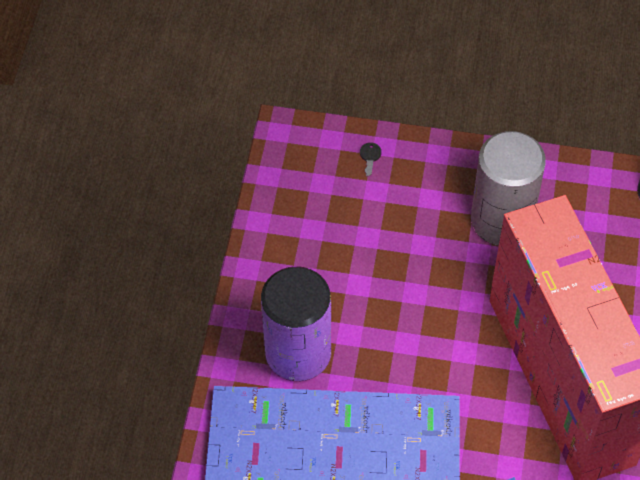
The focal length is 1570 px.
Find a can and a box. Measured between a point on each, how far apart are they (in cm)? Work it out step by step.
Can: at (505, 181), depth ≈ 154.6 cm
Box: at (570, 337), depth ≈ 140.2 cm
Gap across the image ≈ 15.0 cm
Depth gap = 154.6 − 140.2 = 14.4 cm
Distance = √(gap across the image² + depth gap²) = √(15.0² + 14.4²) = 20.8 cm
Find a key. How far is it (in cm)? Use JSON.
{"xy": [370, 155], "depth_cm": 170.6}
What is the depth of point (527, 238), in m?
1.456
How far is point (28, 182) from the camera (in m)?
2.793
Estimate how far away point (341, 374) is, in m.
1.572
